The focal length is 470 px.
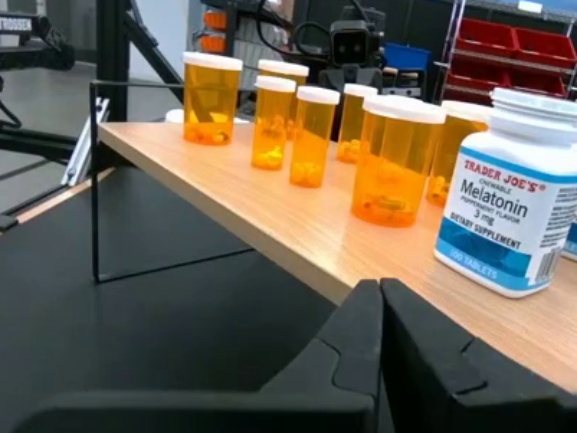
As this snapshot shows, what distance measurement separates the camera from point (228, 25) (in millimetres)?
2503

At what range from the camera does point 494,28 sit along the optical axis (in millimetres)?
3494

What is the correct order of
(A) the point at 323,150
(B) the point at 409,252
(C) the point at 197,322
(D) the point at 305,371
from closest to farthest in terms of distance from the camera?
(D) the point at 305,371, (B) the point at 409,252, (A) the point at 323,150, (C) the point at 197,322

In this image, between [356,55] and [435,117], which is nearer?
[435,117]

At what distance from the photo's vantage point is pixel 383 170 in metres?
0.247

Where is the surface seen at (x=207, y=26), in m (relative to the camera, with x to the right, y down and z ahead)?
(-0.429, -1.029, 2.573)

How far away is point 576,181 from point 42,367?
343 mm

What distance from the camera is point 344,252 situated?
0.214 metres

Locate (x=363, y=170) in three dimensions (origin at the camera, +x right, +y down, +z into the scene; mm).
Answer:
(42, -25, 256)

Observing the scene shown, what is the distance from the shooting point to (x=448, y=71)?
3712 millimetres

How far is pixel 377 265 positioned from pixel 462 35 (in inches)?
154.17

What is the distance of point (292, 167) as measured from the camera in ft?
1.024

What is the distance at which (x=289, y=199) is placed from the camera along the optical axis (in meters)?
0.276

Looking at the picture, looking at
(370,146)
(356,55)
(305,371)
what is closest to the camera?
(305,371)

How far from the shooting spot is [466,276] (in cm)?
20.4

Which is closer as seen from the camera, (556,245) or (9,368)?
(556,245)

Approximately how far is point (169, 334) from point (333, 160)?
194mm

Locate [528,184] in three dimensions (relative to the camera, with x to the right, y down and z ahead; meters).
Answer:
(0.094, -0.012, 0.174)

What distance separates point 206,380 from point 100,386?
0.069m

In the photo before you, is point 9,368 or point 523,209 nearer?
point 523,209

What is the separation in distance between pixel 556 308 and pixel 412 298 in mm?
133

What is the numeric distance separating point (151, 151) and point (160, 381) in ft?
0.524

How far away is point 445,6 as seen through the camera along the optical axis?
3746 mm
